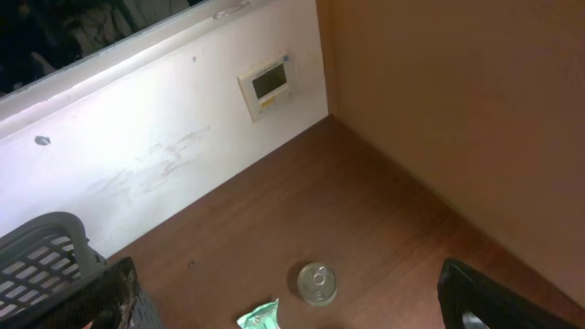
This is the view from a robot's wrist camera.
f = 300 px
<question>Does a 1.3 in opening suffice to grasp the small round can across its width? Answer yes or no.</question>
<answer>No.</answer>
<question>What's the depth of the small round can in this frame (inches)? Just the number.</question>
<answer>22.2</answer>
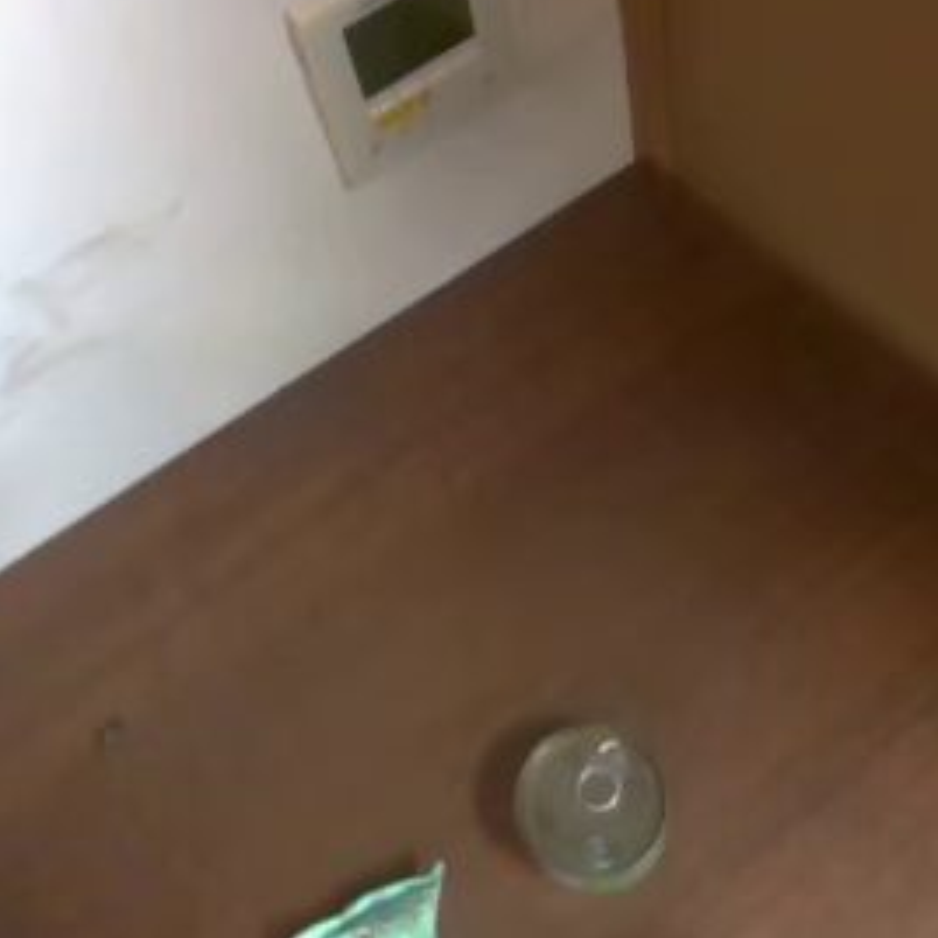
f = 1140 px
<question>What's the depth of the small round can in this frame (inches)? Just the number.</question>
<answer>22.2</answer>
